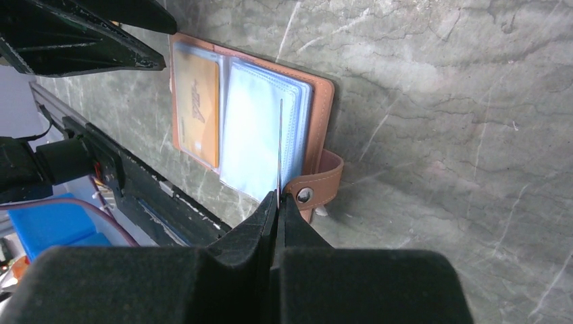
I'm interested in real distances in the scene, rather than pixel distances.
Measured point to point, pixel [404, 173] and pixel [475, 286] are 7cm apart.
The distance between the lens and pixel [44, 258] is 3cm.
Between pixel [475, 286] and pixel [549, 177], the one that lies farther from the camera is pixel [475, 286].
Pixel [328, 220] and pixel [549, 177] are 12cm apart.
In this image, the depth of pixel [128, 161] is roughly 39cm.
As the crow flies, pixel [128, 161] to pixel [152, 196] is 6cm.
